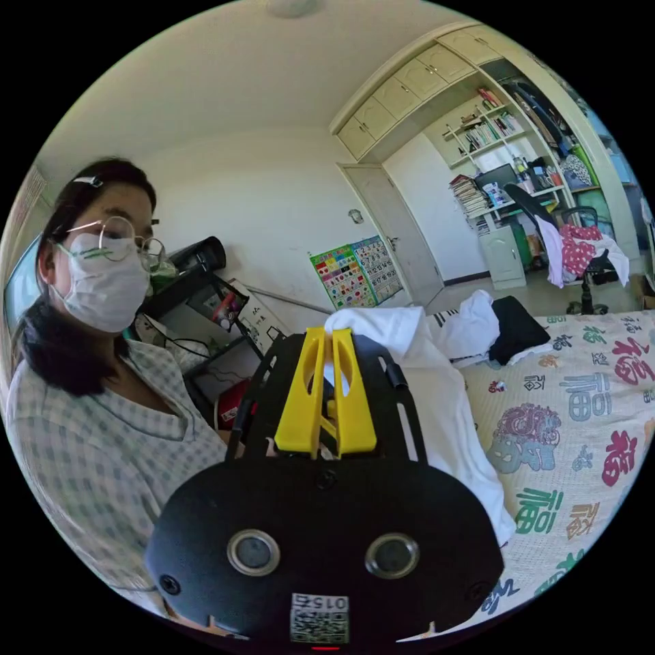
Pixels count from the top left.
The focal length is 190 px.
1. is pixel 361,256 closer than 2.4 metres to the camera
yes
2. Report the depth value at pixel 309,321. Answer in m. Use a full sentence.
The distance from the camera to pixel 309,321 is 1.59 metres.
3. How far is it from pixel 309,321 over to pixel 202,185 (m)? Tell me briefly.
Straight-line distance, pixel 309,321 to pixel 202,185: 1.54 metres.
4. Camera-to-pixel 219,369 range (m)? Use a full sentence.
From the viewpoint of this photo, pixel 219,369 is 1.26 metres away.
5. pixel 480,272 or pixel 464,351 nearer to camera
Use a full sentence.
Out of pixel 480,272 and pixel 464,351, closest to the camera is pixel 464,351.
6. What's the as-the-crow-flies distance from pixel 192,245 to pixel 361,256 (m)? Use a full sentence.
Pixel 192,245 and pixel 361,256 are 1.53 metres apart.
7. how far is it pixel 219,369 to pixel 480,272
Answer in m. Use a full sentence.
The distance from pixel 219,369 to pixel 480,272 is 3.14 metres.
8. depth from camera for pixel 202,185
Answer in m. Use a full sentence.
Pixel 202,185 has a depth from the camera of 1.13 metres.
